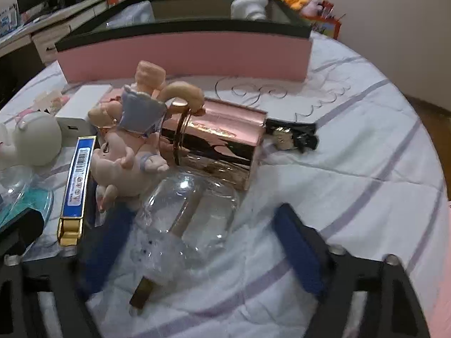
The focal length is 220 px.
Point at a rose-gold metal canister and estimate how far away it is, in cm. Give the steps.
Position in the image: (218, 141)
Opposite edges: (162, 128), (258, 151)
Size in pixels = √((258 − 162)² + (151 − 128)²) = 99 px
Real size ≈ 4.8 cm
Distance from the camera = focal length × real size / size in pixels = 220 × 4.8 / 99 = 10.7 cm
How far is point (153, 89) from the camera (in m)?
0.10
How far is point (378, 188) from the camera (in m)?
0.11
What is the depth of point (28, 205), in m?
0.12
